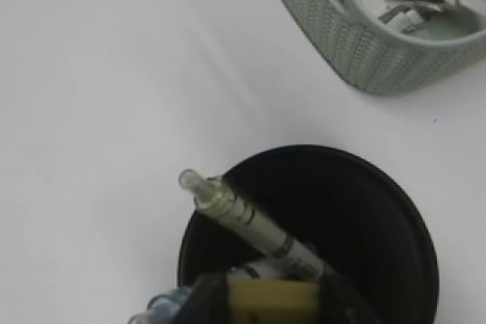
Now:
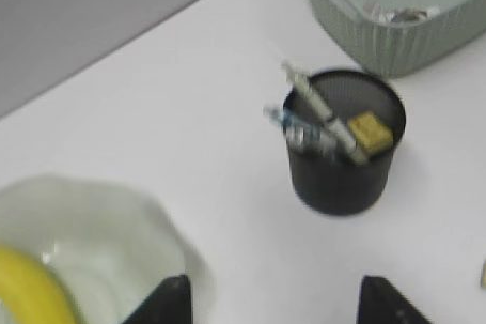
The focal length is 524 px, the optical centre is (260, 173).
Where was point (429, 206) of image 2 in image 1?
hidden
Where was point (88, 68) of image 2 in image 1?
out of view
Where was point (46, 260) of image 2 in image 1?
out of view
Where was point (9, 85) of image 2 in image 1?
out of view
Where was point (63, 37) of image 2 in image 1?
out of view
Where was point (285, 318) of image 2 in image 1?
out of view
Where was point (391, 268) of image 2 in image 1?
out of view
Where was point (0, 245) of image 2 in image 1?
out of view
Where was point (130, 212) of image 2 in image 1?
out of view
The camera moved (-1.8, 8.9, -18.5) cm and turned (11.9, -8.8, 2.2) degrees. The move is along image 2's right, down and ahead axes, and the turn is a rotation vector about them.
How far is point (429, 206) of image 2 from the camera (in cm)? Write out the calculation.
In image 1: hidden, so can't triangulate
Depth by eye ≈ 42.4 cm
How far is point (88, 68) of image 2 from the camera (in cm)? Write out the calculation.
In image 1: out of view, so can't triangulate
Depth by eye ≈ 51.6 cm
